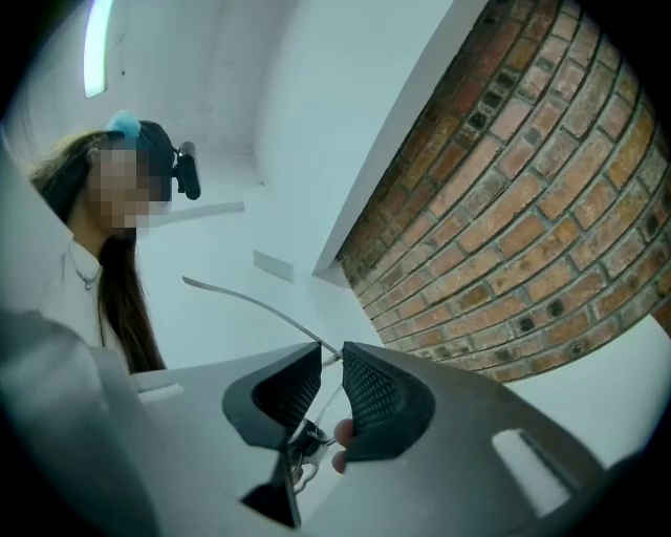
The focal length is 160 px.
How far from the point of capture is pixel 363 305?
2.369 feet

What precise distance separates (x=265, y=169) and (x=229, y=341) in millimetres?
1175

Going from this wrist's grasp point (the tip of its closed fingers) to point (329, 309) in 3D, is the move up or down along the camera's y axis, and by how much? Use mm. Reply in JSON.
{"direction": "down", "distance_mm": 144}

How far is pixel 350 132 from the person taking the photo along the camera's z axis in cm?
34.0

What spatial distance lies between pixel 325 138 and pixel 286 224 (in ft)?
1.741

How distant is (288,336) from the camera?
0.651 m

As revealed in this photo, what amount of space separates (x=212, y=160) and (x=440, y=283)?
2.059 m

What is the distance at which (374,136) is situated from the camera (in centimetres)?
29.7

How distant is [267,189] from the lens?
107.1 cm

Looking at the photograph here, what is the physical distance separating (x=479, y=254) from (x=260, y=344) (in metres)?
0.825

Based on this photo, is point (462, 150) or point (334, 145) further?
point (334, 145)

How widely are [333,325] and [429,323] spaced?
0.388 meters

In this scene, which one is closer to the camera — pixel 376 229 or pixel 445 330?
pixel 445 330

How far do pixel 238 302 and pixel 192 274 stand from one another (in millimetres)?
322

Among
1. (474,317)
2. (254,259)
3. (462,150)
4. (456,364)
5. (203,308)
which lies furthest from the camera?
(254,259)

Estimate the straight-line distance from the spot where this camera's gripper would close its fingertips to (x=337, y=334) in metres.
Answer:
0.600

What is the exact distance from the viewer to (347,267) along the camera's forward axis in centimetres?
76.5

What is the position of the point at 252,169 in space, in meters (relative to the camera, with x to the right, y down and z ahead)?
(-0.783, -0.910, 1.244)

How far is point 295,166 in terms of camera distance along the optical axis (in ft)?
2.068

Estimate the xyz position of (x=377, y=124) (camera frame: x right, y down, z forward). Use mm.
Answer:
(94, -318, 277)

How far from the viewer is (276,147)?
2.560ft

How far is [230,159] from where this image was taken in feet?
4.088

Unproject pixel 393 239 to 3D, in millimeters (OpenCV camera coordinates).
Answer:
(194, -91, 509)

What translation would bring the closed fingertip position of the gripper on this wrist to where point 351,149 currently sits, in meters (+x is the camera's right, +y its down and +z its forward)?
(0.048, -0.358, 0.250)

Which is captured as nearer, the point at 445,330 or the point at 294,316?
the point at 445,330

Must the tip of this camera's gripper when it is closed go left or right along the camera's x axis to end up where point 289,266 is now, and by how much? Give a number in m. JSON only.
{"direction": "left", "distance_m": 0.223}

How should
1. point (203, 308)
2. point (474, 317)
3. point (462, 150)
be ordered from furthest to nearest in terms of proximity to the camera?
point (203, 308) > point (474, 317) > point (462, 150)
